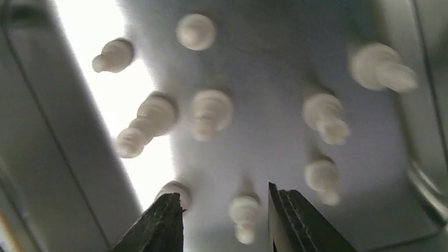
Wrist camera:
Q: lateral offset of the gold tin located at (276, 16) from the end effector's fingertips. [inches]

Right 0.7 inches

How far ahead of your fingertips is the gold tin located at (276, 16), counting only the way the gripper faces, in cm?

7.9 centimetres

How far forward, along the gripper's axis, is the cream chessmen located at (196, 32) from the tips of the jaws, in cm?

7.2 centimetres

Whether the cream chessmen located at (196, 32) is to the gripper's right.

No

